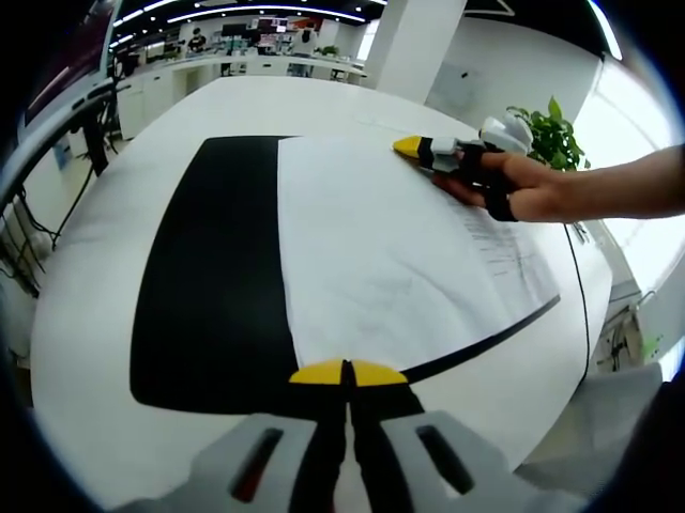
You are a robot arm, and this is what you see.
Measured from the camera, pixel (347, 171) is 10 inches away.
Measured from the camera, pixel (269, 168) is 9 inches away.
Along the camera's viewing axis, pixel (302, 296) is 6 inches out.
